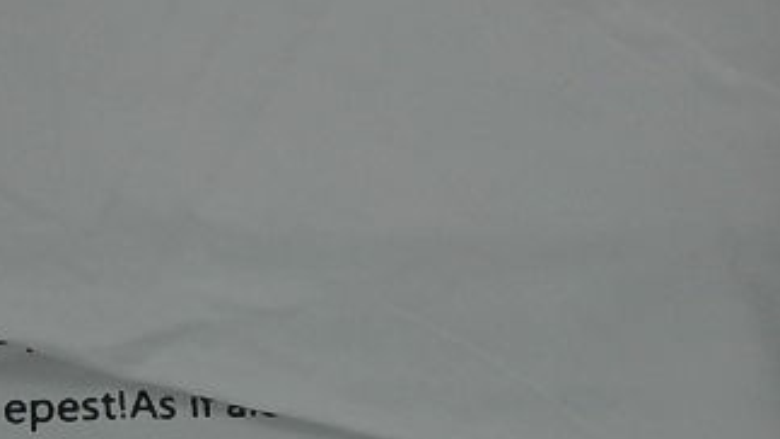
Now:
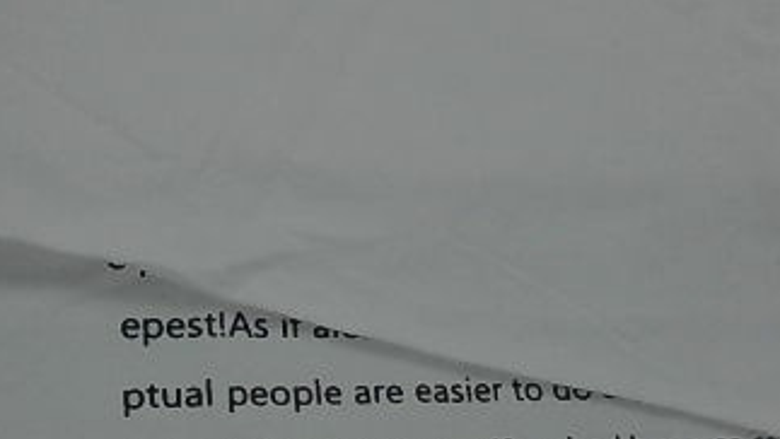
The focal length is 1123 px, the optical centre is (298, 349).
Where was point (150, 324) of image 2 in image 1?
[39, 406]
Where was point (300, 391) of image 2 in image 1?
out of view
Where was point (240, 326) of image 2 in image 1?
[143, 406]
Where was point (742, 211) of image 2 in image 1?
[705, 264]
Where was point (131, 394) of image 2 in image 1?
out of view
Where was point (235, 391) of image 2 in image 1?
out of view
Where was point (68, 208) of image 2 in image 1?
out of view
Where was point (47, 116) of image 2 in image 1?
out of view
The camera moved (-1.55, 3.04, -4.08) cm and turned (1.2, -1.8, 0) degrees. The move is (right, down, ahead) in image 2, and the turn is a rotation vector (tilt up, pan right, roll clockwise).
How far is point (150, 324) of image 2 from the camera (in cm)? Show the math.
Match in image 1: (39, 406)
Lens distortion: small
Corrected for the turn = (39, 406) rotated by (-1.2, 1.8, 0) degrees = (76, 429)
Shift in y = 429 - 324 = 105 px
Pixels from centre = 429 - 349 = 80 px
Depth = (focal length * move down - pixels from centre * move ahead) / shift = (1123 * 3.04 - 80 * (-4.08)) / 105 = (3413.92 - (-326.4)) / 105 = 3740.32 / 105 = 35.6 cm
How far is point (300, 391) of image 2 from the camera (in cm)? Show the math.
Match in image 1: out of view, so can't triangulate
Depth by eye ≈ 36.7 cm
